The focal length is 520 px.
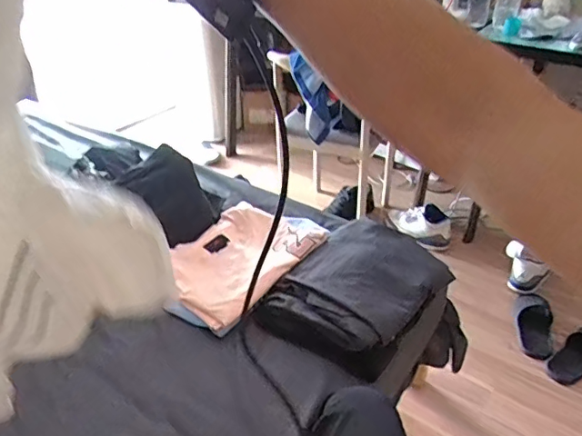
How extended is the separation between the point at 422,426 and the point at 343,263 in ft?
1.81

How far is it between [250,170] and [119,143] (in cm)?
86.6

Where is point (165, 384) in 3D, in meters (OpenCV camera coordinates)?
(-0.218, 0.291, 0.902)

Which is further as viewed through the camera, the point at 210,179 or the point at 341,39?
the point at 210,179

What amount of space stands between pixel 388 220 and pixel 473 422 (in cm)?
87.1

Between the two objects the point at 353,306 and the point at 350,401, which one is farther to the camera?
the point at 353,306

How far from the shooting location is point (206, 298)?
102.8 cm

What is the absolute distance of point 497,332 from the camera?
5.012ft

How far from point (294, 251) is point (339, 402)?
0.41 m

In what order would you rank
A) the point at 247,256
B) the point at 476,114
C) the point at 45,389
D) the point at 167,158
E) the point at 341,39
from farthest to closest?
the point at 167,158, the point at 247,256, the point at 45,389, the point at 341,39, the point at 476,114

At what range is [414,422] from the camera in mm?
1299

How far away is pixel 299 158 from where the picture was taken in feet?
7.40

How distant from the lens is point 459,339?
4.064 ft

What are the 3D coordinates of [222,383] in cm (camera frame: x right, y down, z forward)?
(-11.7, 28.3, 88.4)

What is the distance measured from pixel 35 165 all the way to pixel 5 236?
0.316ft

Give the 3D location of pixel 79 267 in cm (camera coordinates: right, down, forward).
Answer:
(-26.1, 6.1, 63.8)

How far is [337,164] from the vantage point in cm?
216.8

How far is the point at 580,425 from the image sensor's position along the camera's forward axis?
1264 millimetres

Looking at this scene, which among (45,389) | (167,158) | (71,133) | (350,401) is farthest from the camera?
(71,133)

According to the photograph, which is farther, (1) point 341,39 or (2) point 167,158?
(2) point 167,158

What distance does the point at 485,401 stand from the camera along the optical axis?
1.34 meters

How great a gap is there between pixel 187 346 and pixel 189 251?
24.0cm

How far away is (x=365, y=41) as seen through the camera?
33.9 centimetres
